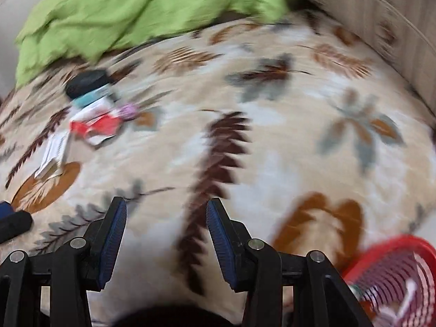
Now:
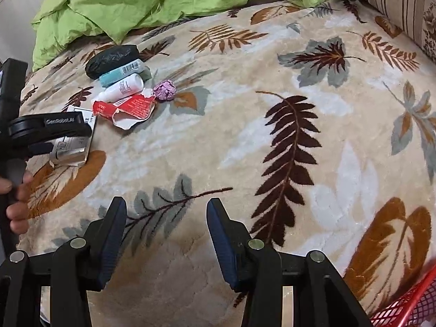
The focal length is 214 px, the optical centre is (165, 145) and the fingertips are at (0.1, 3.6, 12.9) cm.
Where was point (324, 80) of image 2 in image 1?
[263, 95]
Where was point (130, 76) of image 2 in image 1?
[101, 99]
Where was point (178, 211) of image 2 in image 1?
[133, 205]
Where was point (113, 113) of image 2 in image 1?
[87, 130]
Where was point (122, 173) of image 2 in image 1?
[94, 179]
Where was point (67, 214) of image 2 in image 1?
[52, 212]
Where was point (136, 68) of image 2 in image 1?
[106, 91]
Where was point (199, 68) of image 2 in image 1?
[159, 89]
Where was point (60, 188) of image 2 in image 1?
[45, 193]
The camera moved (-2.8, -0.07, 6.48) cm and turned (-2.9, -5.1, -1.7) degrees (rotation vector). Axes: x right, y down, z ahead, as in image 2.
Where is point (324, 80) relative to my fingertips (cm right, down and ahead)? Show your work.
Same point in image 1: (263, 95)
Lens distortion: too large to triangulate
Depth by eye ≈ 20.8 cm
Right of the camera ≈ 20.4 cm
Down from the camera ≈ -8.3 cm
Offset = (right, down, depth) - fingertips = (20.4, -8.3, 20.8) - (0.1, 3.6, 12.9) = (20.3, -11.9, 7.9) cm
If I closed now, would that point be between the fingertips? no
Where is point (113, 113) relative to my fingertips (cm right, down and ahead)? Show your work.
Same point in image 1: (87, 130)
Lens distortion: small
Corrected for the turn = (87, 130) rotated by (2.9, 5.1, 1.7) degrees = (108, 118)
Disparity in x = 108 - 113 = -5 px, too small to triangulate
Depth by eye ≈ 26.6 cm
Right of the camera ≈ -6.6 cm
Down from the camera ≈ -4.2 cm
Offset = (right, down, depth) - fingertips = (-6.6, -4.2, 26.6) - (0.1, 3.6, 12.9) = (-6.7, -7.8, 13.7) cm
If I closed now, would that point be between the fingertips? no
